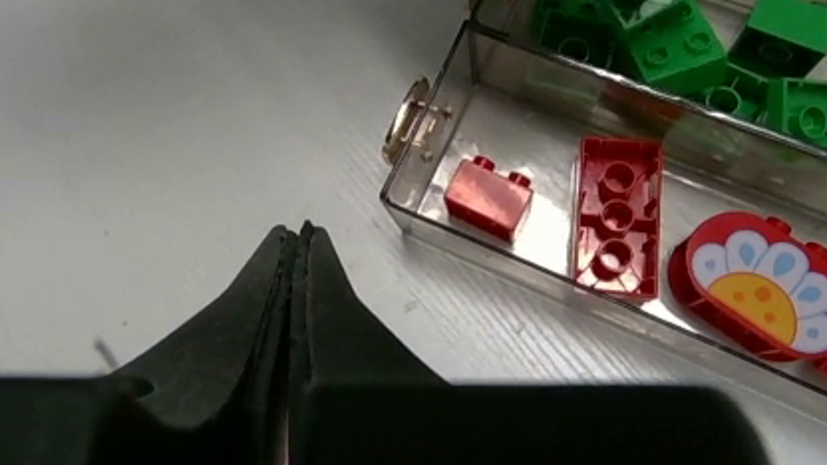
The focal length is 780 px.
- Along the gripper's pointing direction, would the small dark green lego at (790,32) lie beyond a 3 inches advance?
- Yes
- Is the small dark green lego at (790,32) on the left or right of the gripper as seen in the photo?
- Right
